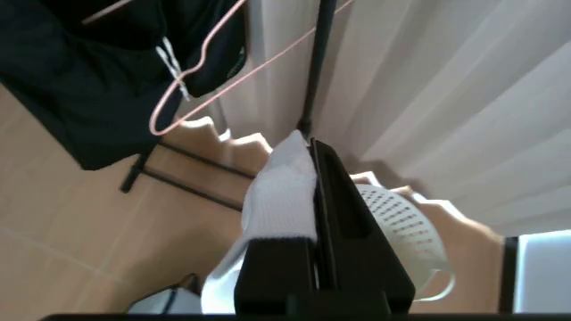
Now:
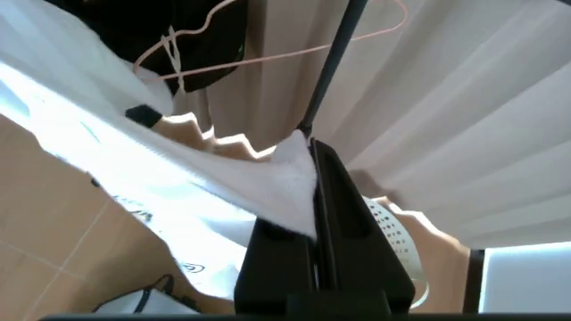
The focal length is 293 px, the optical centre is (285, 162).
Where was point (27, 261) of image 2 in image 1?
[69, 265]
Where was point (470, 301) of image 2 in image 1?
[506, 292]
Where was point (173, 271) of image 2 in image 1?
[197, 270]
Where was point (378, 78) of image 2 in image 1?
[383, 67]
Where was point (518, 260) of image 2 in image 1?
[557, 247]
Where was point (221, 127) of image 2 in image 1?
[236, 128]
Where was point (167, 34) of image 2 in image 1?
[163, 45]
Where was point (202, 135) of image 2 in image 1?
[220, 137]
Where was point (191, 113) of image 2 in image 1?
[207, 117]
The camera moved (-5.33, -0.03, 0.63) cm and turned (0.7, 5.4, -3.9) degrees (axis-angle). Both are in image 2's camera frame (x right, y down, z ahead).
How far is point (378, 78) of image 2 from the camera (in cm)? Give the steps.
Same point in image 1: (383, 67)
Lens distortion: small
With the camera's turn undone = (383, 67) rotated by (-0.7, -5.4, 3.9) degrees = (359, 79)
Parallax in x = 359 - 378 = -19 px
Pixels from centre = 359 - 285 = 74 px
Depth = (focal length × move right - pixels from centre × move ahead) / parallax = (293 × (-5.33) - 74 × 0.63) / (-19) = (-1561.69 - 46.62) / (-19) = -1608.31 / (-19) = 84.6 cm
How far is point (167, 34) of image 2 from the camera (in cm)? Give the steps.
Same point in image 1: (163, 45)
Lens distortion: small
With the camera's turn undone = (163, 45) rotated by (-0.7, -5.4, 3.9) degrees = (139, 35)
Parallax in x = 139 - 167 = -28 px
Pixels from centre = 139 - 285 = -146 px
Depth = (focal length × move right - pixels from centre × move ahead) / parallax = (293 × (-5.33) - (-146) × 0.63) / (-28) = (-1561.69 - (-91.98)) / (-28) = -1469.71 / (-28) = 52.5 cm
